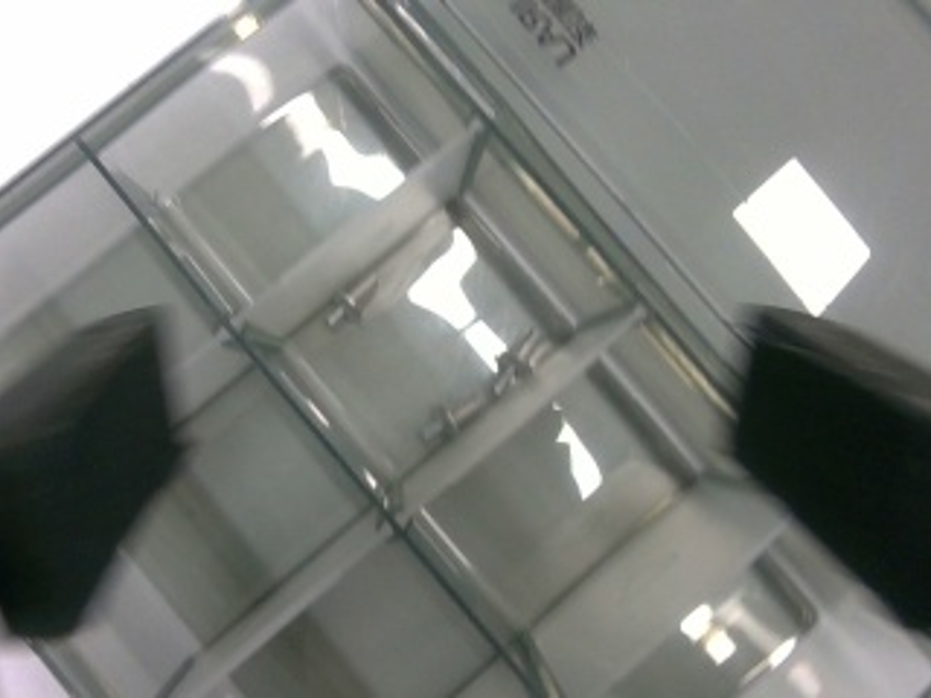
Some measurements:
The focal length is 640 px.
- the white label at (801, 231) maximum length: 3.4 cm.
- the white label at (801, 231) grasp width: 2.3 cm.
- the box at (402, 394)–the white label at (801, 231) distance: 11.3 cm.
